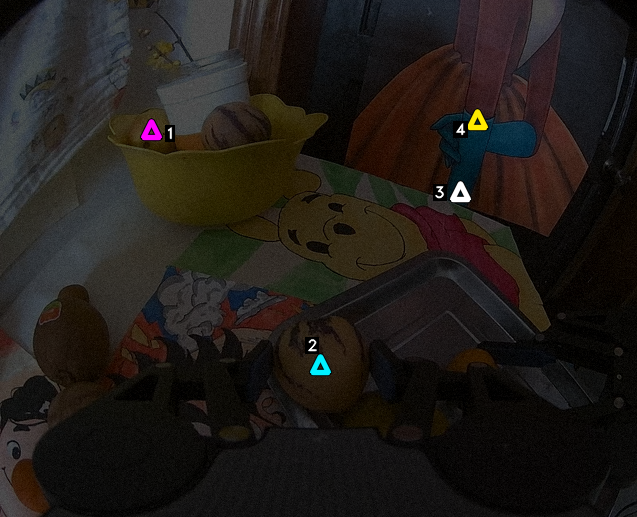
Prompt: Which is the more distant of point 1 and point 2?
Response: For point 1 versus point 2, the deeper object is point 1.

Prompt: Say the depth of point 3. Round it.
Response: The depth of point 3 is 24 inches.

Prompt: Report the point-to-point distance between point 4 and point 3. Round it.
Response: The direct distance between point 4 and point 3 works out to 7 inches.

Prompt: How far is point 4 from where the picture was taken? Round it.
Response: By my estimate, point 4 is 19 inches from the camera.

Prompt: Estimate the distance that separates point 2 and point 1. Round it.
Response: Going straight from point 2 to point 1 covers 10 inches.

